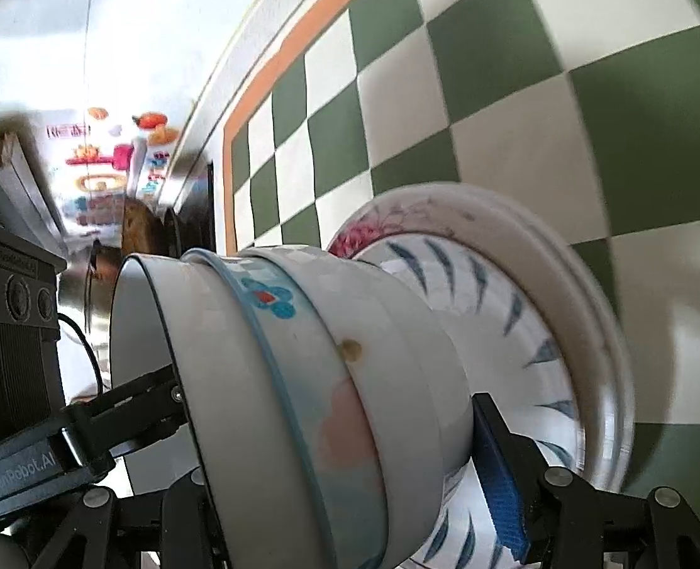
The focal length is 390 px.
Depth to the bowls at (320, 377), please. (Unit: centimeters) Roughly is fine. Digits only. 8
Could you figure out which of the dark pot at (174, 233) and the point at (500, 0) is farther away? dark pot at (174, 233)
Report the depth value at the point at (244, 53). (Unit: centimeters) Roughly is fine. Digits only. 42
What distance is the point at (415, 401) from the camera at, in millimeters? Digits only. 88
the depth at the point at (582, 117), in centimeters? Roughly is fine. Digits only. 14
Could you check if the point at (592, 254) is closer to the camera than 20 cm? yes
